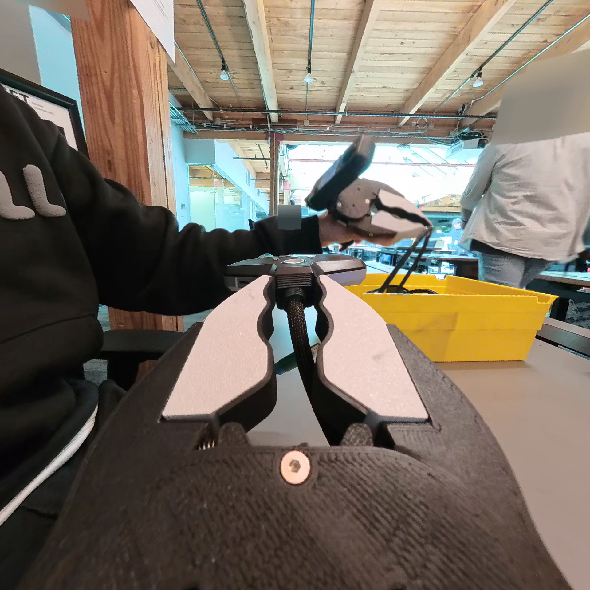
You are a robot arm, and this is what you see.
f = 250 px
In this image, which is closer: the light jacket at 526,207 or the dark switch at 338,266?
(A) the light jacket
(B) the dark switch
(B) the dark switch
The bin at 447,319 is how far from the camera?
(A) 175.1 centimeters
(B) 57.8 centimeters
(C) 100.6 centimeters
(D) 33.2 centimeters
(D) 33.2 centimeters
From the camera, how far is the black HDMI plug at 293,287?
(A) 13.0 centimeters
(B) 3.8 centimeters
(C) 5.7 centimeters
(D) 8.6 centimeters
(A) 13.0 centimeters
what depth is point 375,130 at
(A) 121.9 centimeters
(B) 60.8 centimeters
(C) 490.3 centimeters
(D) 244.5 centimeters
(C) 490.3 centimeters
